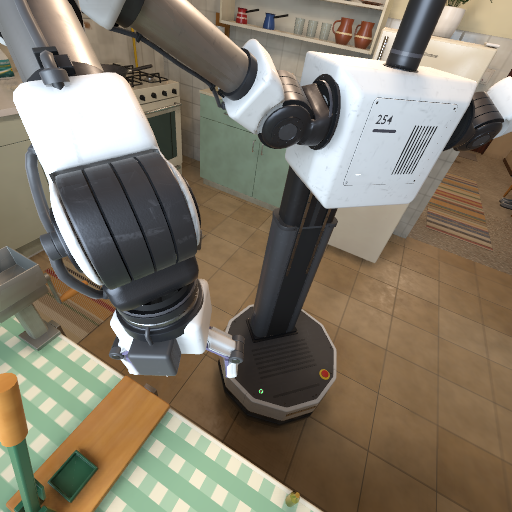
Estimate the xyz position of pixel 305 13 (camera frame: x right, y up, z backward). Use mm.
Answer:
(364, 1782, -2076)

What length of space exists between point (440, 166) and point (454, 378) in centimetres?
155.8

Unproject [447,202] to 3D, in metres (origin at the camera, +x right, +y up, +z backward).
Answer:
(2.284, 0.638, -3.369)

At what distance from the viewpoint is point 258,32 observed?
2.294 metres

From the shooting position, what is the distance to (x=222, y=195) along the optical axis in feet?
9.176

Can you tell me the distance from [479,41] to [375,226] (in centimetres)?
127.4

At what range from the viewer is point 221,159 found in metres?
2.594

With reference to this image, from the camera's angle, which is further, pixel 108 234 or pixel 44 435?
pixel 44 435

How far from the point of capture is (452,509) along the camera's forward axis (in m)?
1.181

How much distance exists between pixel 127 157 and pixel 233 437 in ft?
4.596

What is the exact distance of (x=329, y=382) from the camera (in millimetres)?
1254

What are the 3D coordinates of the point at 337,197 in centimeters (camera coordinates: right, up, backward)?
(18.1, 13.0, -62.6)

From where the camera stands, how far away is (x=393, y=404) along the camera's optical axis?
58.14 inches

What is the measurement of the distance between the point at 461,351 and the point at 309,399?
1233 millimetres

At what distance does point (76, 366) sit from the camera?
0.668 metres

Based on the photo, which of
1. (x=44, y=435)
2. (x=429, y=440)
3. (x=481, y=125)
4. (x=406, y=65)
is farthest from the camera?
(x=429, y=440)

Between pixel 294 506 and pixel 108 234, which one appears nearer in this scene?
pixel 108 234

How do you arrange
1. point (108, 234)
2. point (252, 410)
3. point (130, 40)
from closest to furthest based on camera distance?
point (108, 234) → point (252, 410) → point (130, 40)

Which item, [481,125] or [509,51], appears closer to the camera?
[481,125]

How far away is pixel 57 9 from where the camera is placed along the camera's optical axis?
0.177 meters

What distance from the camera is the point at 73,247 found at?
139mm

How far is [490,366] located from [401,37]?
2.007 meters

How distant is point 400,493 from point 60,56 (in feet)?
5.541
